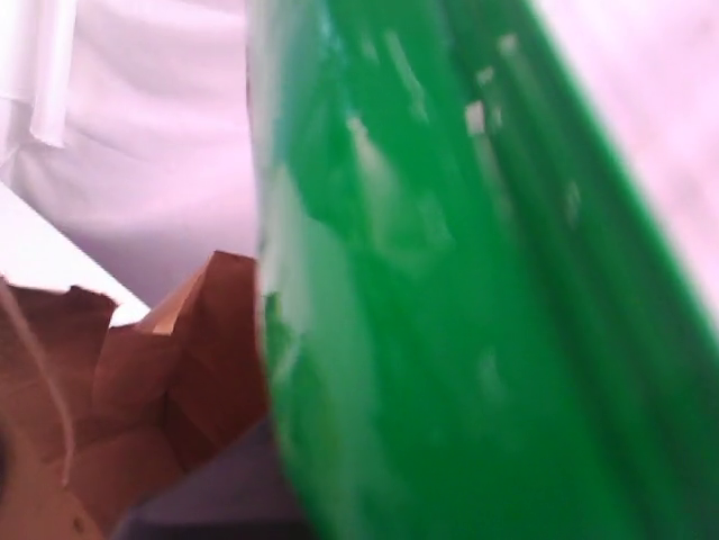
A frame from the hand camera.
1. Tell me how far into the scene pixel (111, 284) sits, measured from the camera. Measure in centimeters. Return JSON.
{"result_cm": 68.2}
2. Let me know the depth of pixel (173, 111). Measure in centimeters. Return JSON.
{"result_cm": 78.3}
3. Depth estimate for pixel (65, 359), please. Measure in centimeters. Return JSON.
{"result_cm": 36.3}
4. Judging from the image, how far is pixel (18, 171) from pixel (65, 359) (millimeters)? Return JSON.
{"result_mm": 649}
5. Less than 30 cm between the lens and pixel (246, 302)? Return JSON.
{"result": false}
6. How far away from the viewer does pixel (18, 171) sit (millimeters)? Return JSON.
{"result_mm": 879}
